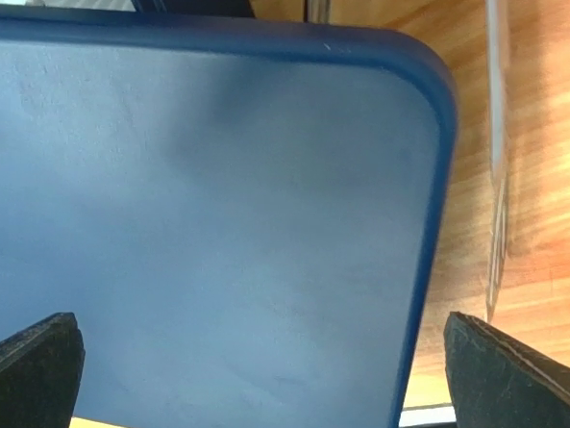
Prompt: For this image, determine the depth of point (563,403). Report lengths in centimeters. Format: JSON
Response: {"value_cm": 8.7}

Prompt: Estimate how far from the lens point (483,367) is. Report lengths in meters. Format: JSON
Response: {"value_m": 0.120}

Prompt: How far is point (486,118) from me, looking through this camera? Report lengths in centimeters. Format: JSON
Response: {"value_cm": 20.5}

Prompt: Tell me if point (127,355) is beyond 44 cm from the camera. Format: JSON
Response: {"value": false}

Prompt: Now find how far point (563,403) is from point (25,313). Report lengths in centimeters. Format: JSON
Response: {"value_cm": 20.0}

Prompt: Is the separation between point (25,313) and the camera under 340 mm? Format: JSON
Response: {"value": true}

